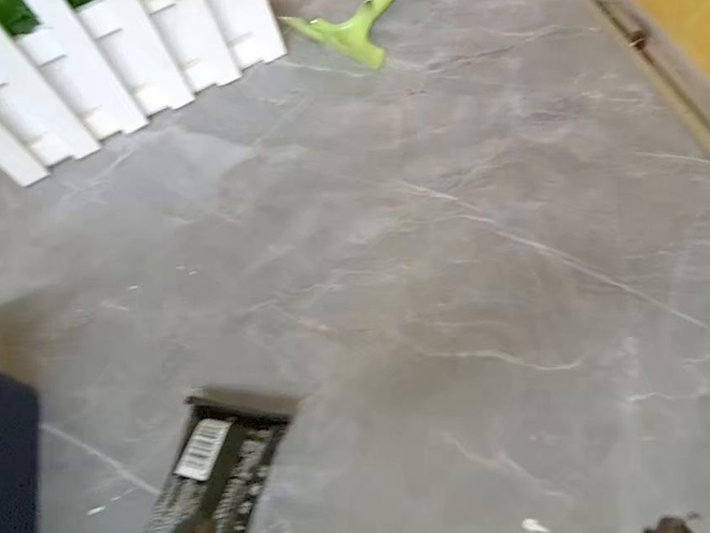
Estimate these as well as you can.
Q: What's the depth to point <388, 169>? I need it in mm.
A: 360 mm
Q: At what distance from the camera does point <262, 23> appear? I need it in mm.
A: 405 mm
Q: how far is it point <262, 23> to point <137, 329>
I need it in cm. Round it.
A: 21 cm
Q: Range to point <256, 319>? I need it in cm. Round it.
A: 33 cm
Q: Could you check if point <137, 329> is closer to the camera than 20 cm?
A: no
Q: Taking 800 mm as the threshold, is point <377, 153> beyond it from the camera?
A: no
